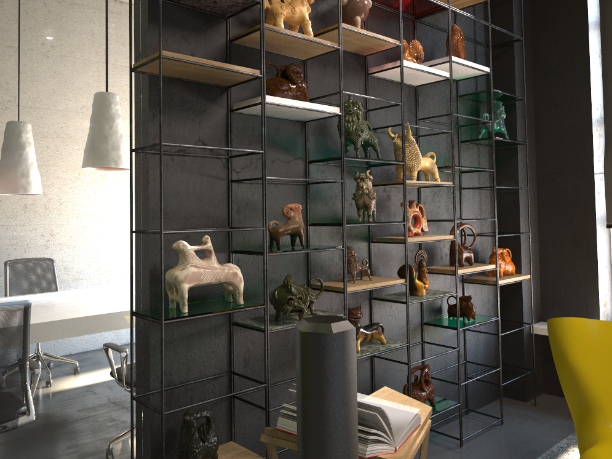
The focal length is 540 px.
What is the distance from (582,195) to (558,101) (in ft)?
2.46

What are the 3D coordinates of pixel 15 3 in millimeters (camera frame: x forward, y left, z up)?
(1998, 1095, 850)

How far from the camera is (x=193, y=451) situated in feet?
7.34

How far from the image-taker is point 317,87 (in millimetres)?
2957

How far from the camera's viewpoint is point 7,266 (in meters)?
2.01

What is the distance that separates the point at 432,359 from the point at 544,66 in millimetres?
2462

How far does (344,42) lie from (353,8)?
0.60 feet

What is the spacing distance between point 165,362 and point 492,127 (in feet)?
8.63

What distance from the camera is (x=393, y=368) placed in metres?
3.41

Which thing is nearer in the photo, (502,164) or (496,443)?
(496,443)

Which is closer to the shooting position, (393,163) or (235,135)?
(235,135)

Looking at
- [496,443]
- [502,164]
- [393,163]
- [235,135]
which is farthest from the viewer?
[502,164]

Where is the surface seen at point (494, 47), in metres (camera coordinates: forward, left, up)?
(4.18, -1.49, 1.43)

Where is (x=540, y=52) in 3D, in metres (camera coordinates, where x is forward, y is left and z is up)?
(4.25, -1.87, 1.41)

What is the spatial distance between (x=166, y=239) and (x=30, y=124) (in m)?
0.70

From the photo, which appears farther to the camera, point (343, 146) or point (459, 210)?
point (459, 210)

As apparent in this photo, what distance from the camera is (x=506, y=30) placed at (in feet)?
12.6

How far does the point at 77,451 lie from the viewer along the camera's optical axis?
2.20m

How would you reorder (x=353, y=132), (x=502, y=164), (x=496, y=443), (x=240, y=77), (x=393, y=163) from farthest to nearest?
(x=502, y=164) > (x=496, y=443) > (x=393, y=163) > (x=353, y=132) > (x=240, y=77)

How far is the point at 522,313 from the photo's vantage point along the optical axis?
164 inches

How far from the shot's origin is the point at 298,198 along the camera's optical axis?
287cm

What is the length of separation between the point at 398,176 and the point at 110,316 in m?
1.82

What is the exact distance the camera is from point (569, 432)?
362 cm
